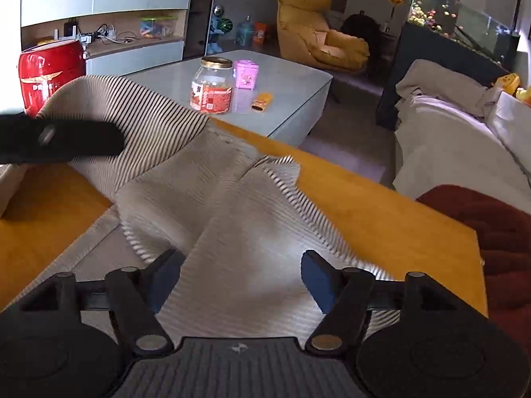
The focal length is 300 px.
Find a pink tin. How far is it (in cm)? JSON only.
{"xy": [245, 74], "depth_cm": 97.8}
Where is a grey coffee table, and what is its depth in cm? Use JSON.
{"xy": [296, 83], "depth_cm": 120.1}
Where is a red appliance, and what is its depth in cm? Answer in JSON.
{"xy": [49, 74], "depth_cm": 75.8}
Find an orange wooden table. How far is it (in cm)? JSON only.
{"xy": [374, 210], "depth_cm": 34.7}
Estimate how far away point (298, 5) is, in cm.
230.6
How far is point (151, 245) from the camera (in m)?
0.222
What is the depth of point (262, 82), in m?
1.122
